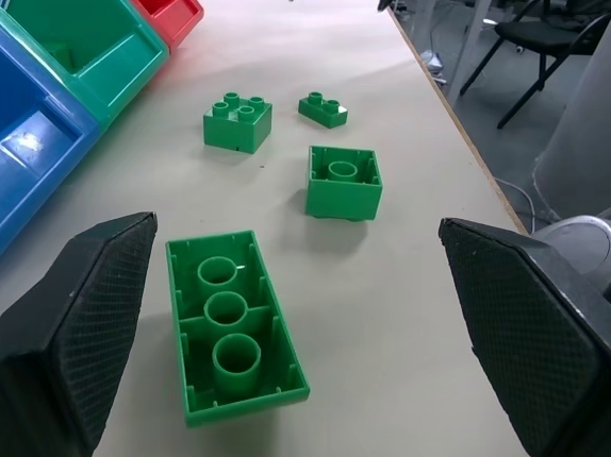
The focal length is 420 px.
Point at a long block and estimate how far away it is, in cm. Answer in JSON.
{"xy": [234, 334], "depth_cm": 11.0}
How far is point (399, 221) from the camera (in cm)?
19.5
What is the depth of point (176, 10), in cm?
33.5
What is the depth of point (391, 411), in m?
0.121
